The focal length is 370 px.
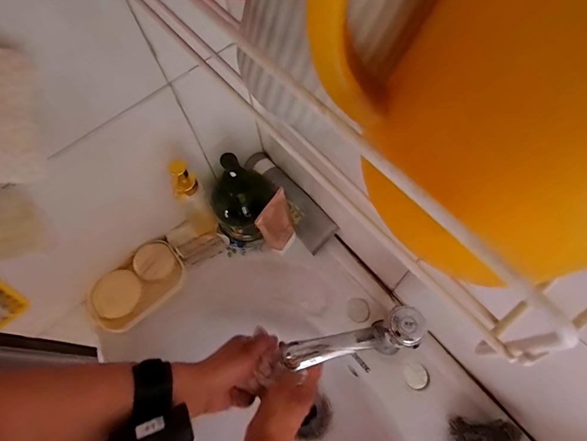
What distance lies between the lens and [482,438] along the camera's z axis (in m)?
0.420

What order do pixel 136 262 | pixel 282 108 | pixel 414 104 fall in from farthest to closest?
pixel 136 262 > pixel 282 108 > pixel 414 104

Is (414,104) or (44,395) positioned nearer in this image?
(414,104)

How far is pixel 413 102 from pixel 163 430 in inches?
14.53

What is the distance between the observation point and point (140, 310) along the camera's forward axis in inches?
20.11

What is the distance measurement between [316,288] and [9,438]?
355 mm

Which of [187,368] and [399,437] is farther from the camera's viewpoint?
[399,437]

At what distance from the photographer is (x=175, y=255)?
0.535 m

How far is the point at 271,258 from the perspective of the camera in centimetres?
55.0

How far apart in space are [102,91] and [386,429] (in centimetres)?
51.2

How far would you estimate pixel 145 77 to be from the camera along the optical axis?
353 millimetres

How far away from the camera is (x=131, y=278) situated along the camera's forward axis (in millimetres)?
523

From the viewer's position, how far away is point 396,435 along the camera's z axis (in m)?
0.478

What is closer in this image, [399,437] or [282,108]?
[282,108]

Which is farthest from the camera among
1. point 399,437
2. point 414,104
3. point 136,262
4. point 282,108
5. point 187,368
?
point 136,262

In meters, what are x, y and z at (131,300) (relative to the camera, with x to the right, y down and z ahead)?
(-0.224, 0.109, 0.515)

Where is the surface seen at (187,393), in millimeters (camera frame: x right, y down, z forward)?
(-112, 180, 398)

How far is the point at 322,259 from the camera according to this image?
54.1cm

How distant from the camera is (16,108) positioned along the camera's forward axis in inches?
9.63

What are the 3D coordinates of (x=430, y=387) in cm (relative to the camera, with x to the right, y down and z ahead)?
(16.9, 20.6, 47.3)

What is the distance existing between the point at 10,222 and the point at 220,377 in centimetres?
25.4

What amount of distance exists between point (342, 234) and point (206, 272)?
0.663ft

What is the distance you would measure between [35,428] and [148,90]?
0.318 m
